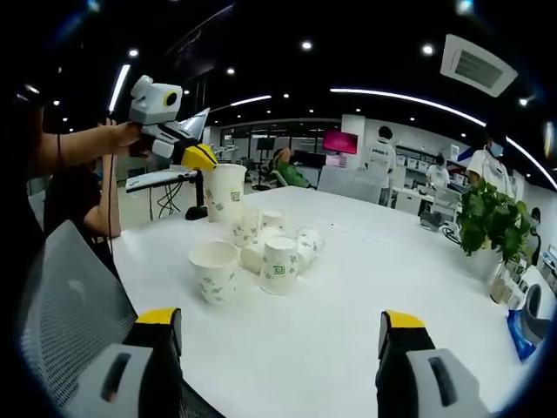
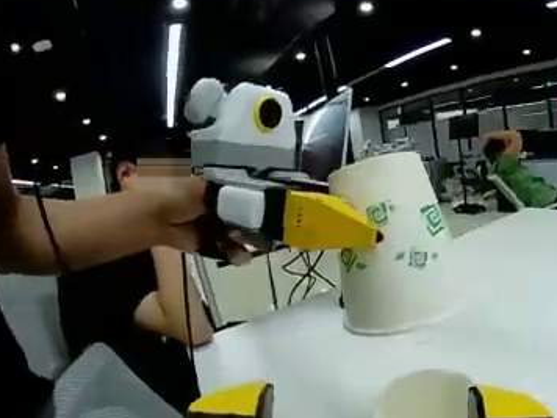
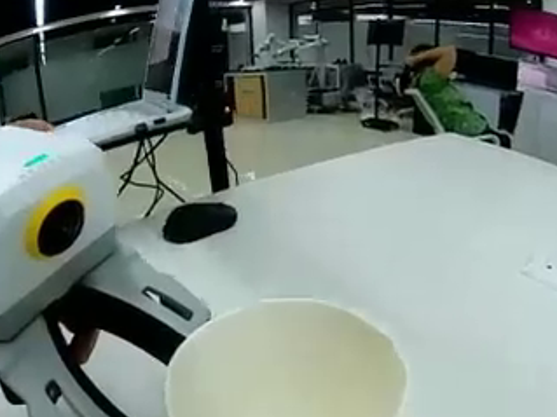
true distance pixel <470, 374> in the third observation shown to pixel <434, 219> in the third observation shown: 29cm.
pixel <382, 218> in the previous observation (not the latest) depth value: 15cm.
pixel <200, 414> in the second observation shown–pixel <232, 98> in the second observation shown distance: 21cm.
